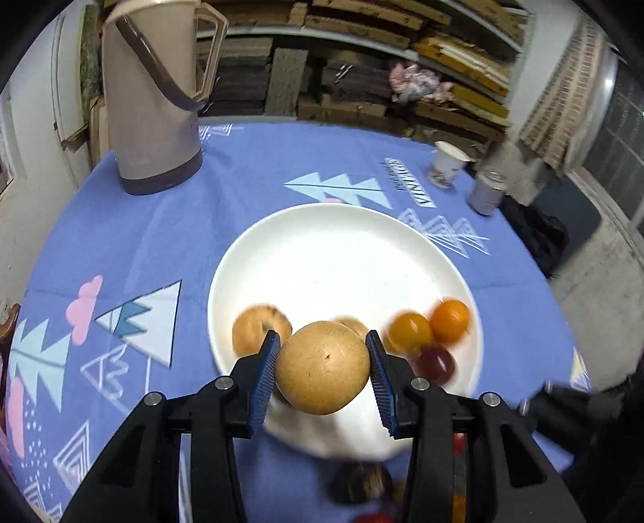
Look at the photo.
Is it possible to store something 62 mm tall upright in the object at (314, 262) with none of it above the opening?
no
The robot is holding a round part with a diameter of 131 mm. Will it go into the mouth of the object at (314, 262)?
yes
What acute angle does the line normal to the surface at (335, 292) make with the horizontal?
88 deg
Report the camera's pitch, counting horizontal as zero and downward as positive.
49 deg
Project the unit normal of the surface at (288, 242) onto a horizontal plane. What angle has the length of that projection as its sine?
29 deg
